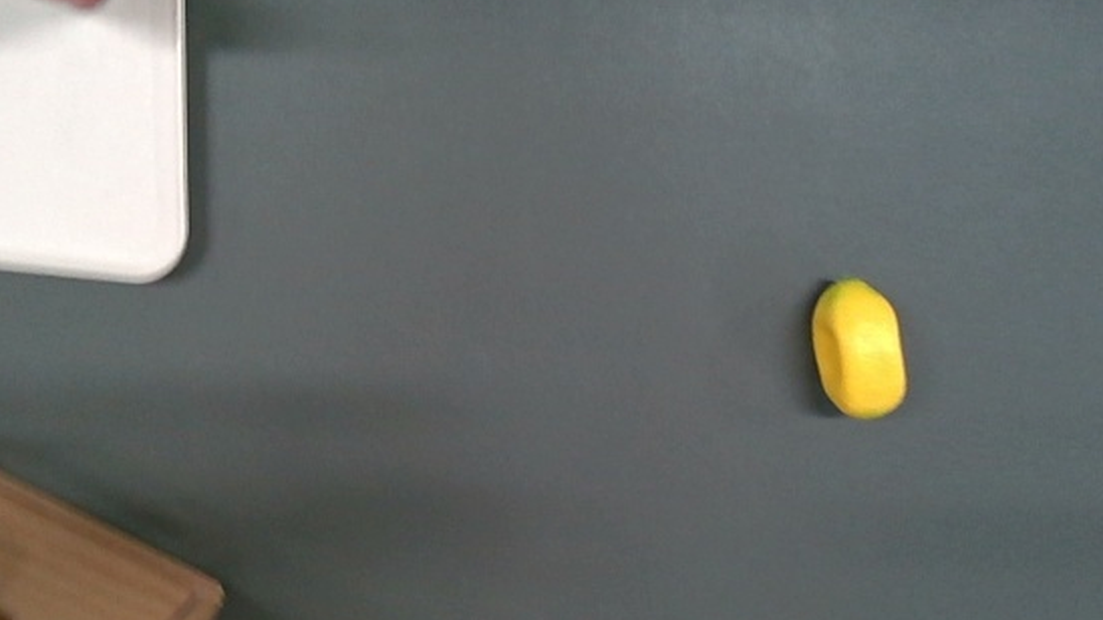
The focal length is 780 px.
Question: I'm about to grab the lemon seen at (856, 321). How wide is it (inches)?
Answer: 1.9 in

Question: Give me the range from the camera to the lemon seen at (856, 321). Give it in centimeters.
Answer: 44.6 cm

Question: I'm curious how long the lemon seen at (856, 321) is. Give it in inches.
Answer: 3.3 in

